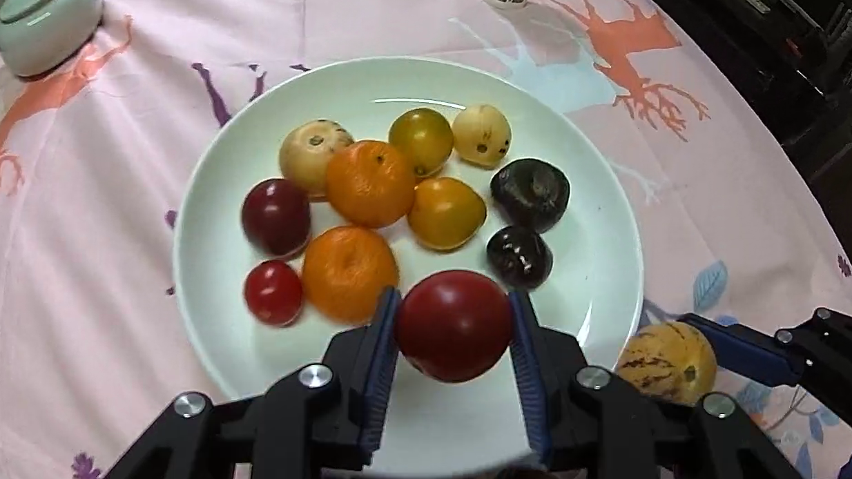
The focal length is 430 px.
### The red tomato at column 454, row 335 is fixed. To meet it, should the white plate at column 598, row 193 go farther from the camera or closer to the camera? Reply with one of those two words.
Closer

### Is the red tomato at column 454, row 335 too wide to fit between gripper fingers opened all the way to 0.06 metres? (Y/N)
N

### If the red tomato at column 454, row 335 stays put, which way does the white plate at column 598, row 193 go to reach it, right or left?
Left

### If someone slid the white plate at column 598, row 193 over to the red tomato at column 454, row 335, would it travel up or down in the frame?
Down

